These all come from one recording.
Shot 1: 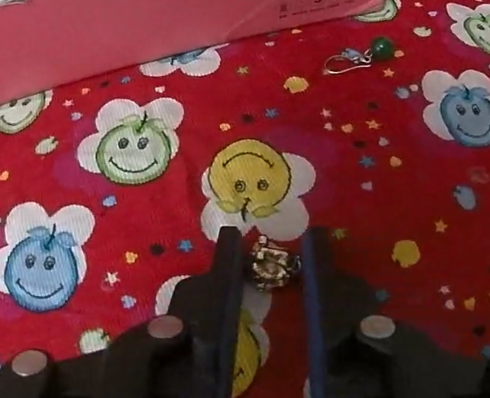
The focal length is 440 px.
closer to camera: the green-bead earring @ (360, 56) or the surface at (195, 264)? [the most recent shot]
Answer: the surface at (195, 264)
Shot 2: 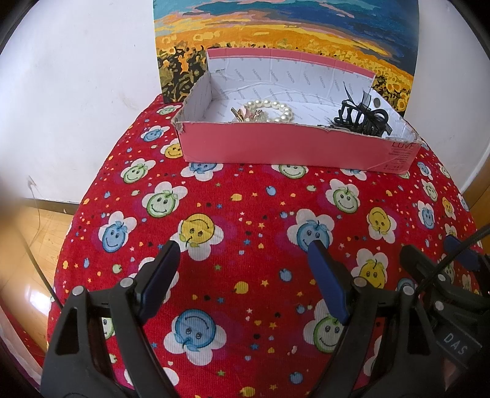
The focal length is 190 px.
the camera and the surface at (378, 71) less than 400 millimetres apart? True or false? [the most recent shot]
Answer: true
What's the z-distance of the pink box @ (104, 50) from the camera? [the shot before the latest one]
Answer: 155 millimetres
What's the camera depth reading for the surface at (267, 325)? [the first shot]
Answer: 118 millimetres
